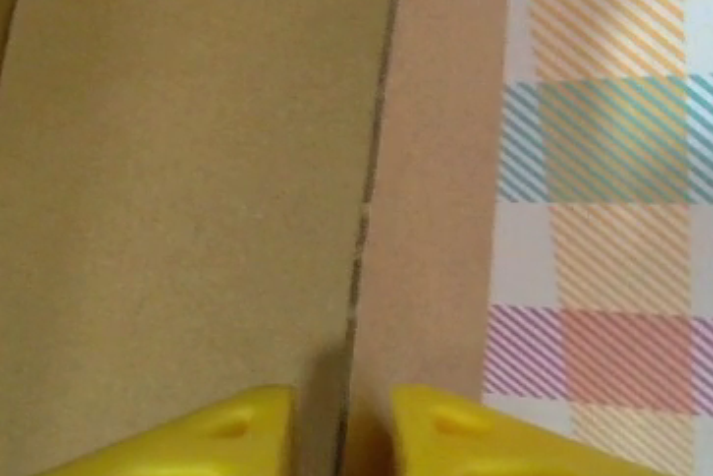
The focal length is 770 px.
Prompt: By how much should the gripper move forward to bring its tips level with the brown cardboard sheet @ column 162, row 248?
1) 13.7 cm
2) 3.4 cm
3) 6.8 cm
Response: 3

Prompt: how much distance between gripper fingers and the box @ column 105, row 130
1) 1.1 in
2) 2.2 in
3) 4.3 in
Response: 3

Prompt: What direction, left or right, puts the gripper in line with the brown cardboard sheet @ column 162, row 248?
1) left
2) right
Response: 1

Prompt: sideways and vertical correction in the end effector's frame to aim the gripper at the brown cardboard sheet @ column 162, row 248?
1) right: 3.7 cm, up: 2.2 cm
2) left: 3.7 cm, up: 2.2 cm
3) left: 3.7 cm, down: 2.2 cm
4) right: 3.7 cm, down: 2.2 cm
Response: 3

